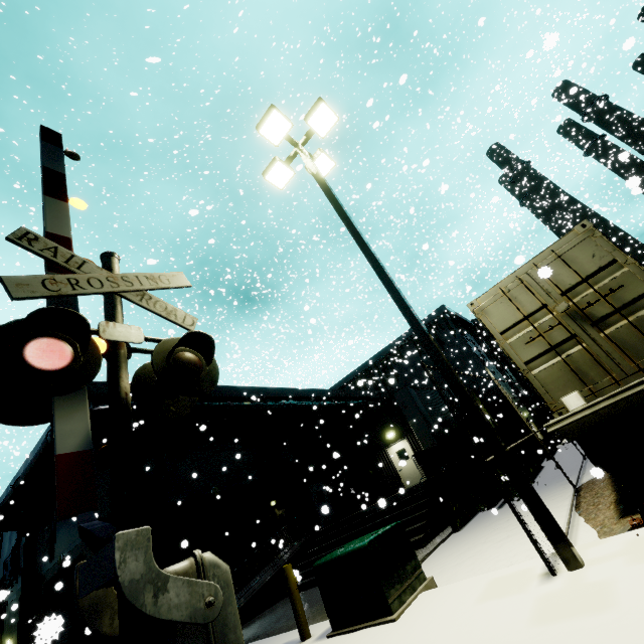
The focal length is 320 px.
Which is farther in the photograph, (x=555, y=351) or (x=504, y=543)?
(x=504, y=543)

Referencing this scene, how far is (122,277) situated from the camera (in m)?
3.76

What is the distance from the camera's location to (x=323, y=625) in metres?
6.29

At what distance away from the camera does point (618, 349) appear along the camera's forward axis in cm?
536

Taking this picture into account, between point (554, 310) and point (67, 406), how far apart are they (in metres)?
7.27

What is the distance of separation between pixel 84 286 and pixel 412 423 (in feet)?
62.2

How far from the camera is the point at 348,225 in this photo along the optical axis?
6.95 metres

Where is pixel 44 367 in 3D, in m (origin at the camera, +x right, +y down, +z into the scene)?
(-2.18, 0.36, 2.54)

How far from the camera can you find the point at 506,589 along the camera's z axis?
13.4 ft

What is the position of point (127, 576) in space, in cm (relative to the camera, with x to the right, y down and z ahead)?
(-124, 161, 204)

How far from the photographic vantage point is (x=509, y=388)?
37.4 metres

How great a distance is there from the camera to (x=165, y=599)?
2.10 m

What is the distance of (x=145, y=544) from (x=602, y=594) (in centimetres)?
410

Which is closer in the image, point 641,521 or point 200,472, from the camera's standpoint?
point 641,521

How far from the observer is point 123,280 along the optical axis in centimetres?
374

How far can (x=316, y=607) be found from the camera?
8367 mm

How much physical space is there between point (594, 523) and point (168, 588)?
6.59m

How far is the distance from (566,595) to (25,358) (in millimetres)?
5519

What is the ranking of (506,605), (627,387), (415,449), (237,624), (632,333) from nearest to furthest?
(237,624) < (506,605) < (627,387) < (632,333) < (415,449)

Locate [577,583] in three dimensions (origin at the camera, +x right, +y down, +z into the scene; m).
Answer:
(2.73, 2.79, 3.44)

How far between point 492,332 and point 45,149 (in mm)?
8014

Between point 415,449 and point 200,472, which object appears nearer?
point 200,472

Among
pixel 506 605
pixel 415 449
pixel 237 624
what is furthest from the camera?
pixel 415 449
